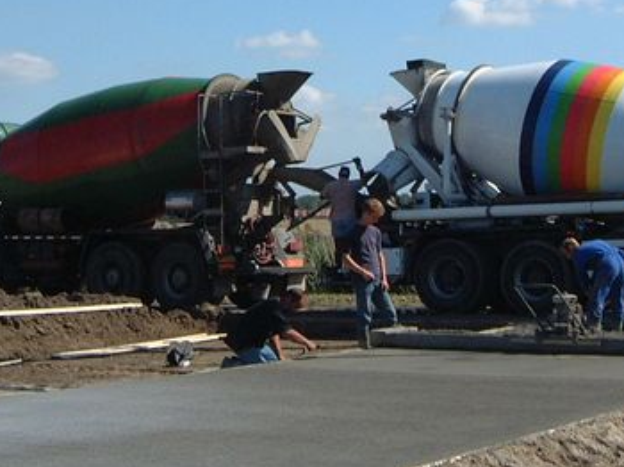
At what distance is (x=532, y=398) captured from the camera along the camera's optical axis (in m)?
11.5

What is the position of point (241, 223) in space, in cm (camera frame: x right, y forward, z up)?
(-105, 2283, 15)

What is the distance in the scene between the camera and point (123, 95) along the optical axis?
23.9 meters

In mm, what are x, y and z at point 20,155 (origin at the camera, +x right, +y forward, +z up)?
(-4774, 25108, 1285)

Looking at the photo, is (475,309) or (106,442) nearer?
(106,442)

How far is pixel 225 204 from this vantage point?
2274cm

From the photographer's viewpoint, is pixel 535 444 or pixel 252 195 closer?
pixel 535 444

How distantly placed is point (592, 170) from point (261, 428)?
1150cm

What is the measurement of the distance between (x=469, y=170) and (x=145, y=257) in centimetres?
540

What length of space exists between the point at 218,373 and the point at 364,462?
196 inches

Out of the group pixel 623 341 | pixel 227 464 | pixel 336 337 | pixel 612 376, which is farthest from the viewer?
pixel 336 337

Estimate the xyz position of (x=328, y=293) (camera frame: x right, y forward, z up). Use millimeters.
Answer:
(336, 29496, -1156)

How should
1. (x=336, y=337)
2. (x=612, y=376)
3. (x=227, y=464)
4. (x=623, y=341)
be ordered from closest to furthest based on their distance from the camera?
(x=227, y=464), (x=612, y=376), (x=623, y=341), (x=336, y=337)

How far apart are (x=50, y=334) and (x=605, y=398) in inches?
380

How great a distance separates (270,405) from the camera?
37.2 ft

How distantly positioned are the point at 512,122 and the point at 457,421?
11.5 meters

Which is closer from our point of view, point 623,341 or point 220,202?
point 623,341

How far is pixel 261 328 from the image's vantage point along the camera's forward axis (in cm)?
1455

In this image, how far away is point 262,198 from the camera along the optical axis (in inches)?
913

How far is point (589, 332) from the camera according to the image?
16038 mm

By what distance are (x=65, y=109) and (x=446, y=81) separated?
21.1 ft

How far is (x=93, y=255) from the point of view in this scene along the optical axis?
79.9ft

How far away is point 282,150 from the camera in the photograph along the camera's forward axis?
74.9 feet
